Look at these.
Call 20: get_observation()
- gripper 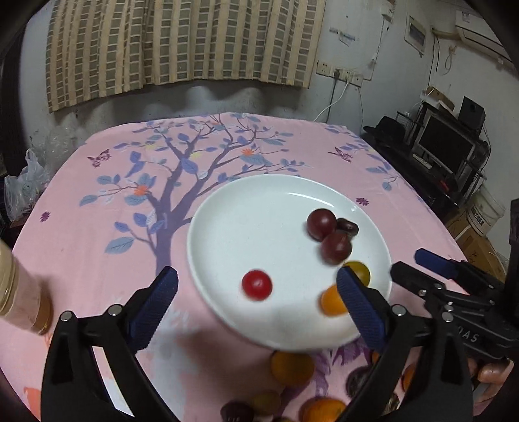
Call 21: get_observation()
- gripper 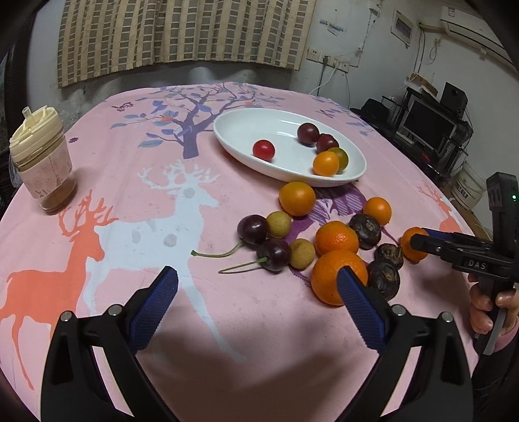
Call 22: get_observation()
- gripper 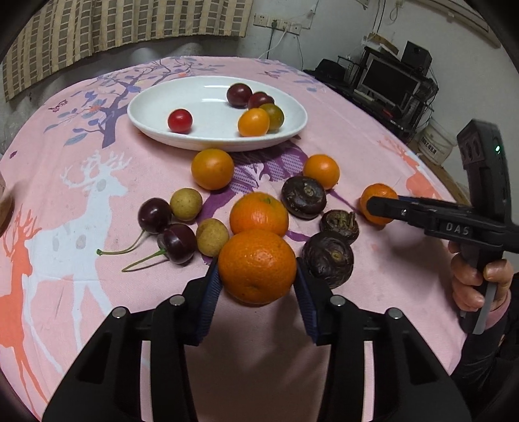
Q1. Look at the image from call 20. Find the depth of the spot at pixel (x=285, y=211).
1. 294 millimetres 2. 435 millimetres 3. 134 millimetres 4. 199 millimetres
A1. 1

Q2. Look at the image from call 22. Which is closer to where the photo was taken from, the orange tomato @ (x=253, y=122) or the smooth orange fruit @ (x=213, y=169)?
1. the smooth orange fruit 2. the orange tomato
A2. 1

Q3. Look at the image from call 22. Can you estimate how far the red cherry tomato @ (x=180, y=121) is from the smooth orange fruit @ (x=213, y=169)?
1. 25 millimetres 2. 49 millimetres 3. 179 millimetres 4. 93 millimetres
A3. 4

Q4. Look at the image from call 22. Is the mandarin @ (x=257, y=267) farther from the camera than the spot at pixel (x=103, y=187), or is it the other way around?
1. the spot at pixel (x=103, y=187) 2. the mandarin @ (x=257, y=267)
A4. 1

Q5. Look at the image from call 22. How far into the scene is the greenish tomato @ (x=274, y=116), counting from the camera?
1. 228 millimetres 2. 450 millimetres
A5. 1

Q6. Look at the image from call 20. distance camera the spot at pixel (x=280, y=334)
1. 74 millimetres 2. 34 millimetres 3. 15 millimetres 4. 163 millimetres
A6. 4

